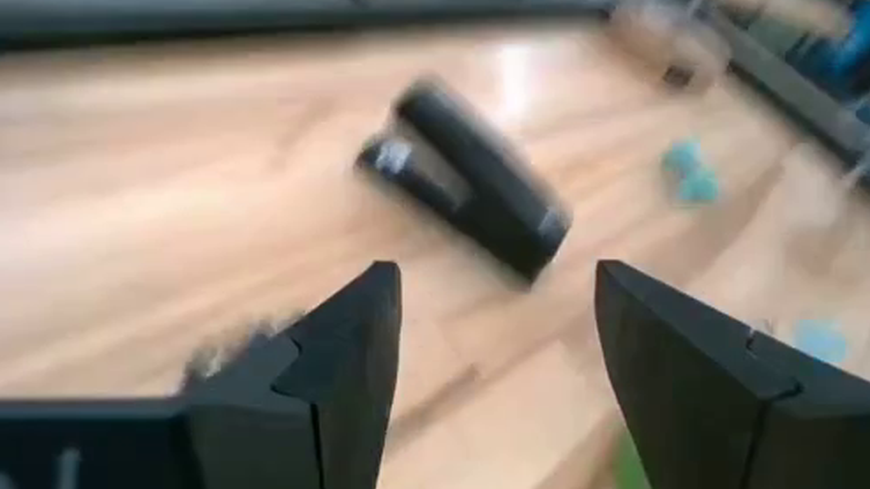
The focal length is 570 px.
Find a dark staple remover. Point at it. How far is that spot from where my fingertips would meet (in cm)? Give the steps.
Where the fingertips would meet: pixel (504, 291), depth ≈ 11.0 cm
Dark staple remover: pixel (440, 156), depth ≈ 29.9 cm
Ahead = object depth - fingertip depth = 29.9 - 11.0 = 18.9 cm
Right of the fingertips ≈ -1.6 cm
Down from the fingertips ≈ -3.7 cm
Distance = √(ahead² + right² + down²) = √(18.9² + (-1.6)² + (-3.7)²) = 19.3 cm
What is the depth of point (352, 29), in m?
0.418
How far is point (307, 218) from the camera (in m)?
0.283
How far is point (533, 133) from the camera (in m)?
0.426
